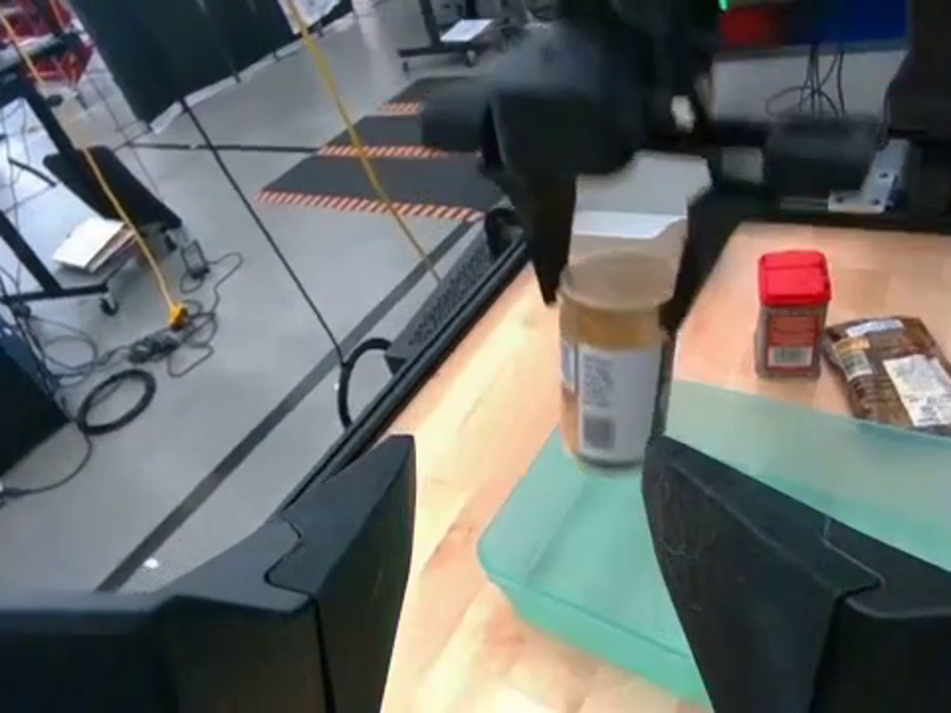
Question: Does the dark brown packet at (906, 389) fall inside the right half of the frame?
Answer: yes

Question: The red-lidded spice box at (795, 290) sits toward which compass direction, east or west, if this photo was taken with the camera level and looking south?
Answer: west

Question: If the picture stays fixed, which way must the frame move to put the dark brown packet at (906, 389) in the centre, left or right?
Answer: right

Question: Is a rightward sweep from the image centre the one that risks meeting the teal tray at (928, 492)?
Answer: yes

